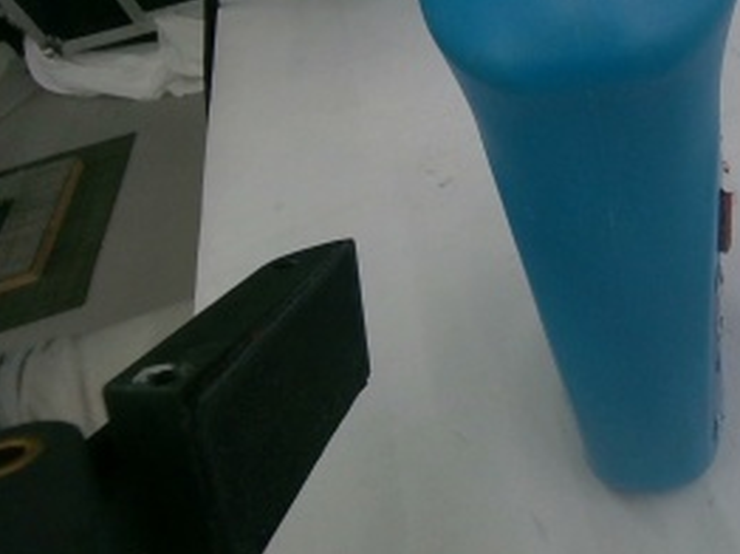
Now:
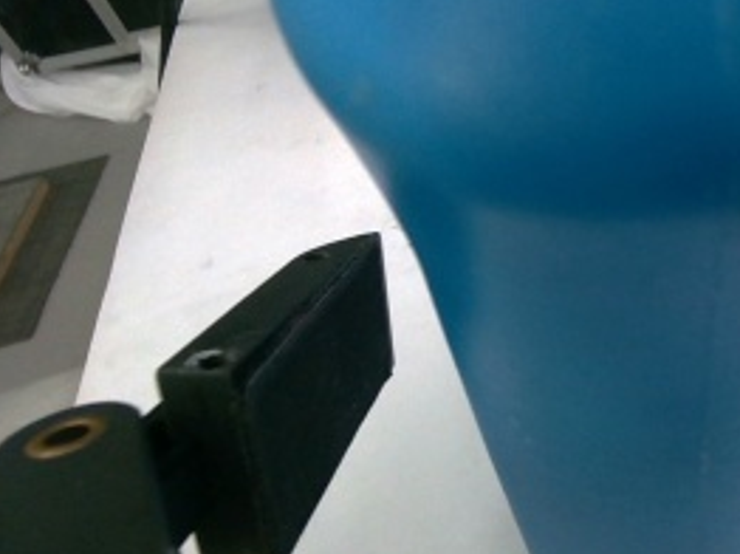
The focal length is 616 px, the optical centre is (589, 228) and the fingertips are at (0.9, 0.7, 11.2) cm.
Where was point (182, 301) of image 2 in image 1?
[264, 234]
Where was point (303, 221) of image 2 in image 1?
[351, 170]
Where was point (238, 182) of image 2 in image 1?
[293, 142]
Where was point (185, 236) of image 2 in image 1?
[257, 186]
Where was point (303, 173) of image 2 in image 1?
[347, 133]
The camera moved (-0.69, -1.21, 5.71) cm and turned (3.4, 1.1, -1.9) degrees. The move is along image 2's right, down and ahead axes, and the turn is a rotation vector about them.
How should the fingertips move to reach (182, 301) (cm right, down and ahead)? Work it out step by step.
Same point in image 1: (264, 234)
Lens distortion: small
Without the rotation = (264, 234) rotated by (-3.4, -1.1, 1.9) degrees = (247, 260)
Disparity in x = 247 - 182 = 65 px
Pixels from centre = 247 - 589 = -342 px
Depth = (focal length * move right - pixels from centre * move ahead) / disparity = (616 * (-0.69) - (-342) * 5.71) / 65 = (-425.04 - (-1952.82)) / 65 = 1527.78 / 65 = 23.5 cm
Right of the camera = (x - centre x) * depth / focal length = (182 - 589) * 23.5 / 616 = -15.5 cm
Down from the camera = (y - centre y) * depth / focal length = (301 - 228) * 23.5 / 616 = 2.8 cm
From the fingertips = (right, down, depth) - fingertips = (-15.5, 2.8, 23.5) - (0.9, 0.7, 11.2) = (-16.4, 2.1, 12.3) cm
Between the fingers? no
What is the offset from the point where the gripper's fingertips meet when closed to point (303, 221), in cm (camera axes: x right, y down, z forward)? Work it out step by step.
Same point in image 1: (351, 170)
Lens distortion: small
Without the rotation = (351, 170) rotated by (-3.4, -1.1, 1.9) degrees = (340, 198)
Disparity in x = 340 - 303 = 37 px
Pixels from centre = 340 - 589 = -249 px
Depth = (focal length * move right - pixels from centre * move ahead) / disparity = (616 * (-0.69) - (-249) * 5.71) / 37 = (-425.04 - (-1421.79)) / 37 = 996.75 / 37 = 26.9 cm
Right of the camera = (x - centre x) * depth / focal length = (303 - 589) * 26.9 / 616 = -12.5 cm
Down from the camera = (y - centre y) * depth / focal length = (221 - 228) * 26.9 / 616 = -0.3 cm
From the fingertips = (right, down, depth) - fingertips = (-12.5, -0.3, 26.9) - (0.9, 0.7, 11.2) = (-13.4, -1.0, 15.7) cm
Between the fingers? no
